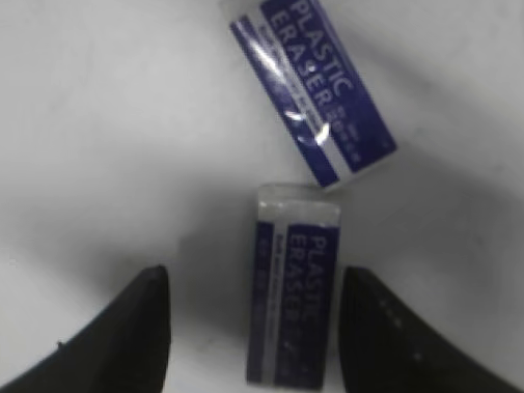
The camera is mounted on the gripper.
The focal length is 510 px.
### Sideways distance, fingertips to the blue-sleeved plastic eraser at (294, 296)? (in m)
right by 0.010 m

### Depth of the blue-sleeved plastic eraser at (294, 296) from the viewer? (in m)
approximately 0.124 m

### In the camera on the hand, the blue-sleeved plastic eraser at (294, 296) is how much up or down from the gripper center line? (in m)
up by 0.002 m

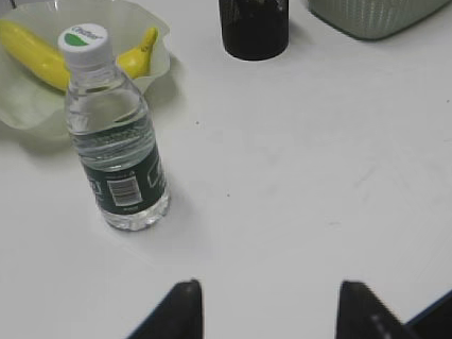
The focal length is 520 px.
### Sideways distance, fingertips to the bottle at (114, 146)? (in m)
left by 0.104 m

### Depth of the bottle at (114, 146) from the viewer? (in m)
approximately 0.364 m

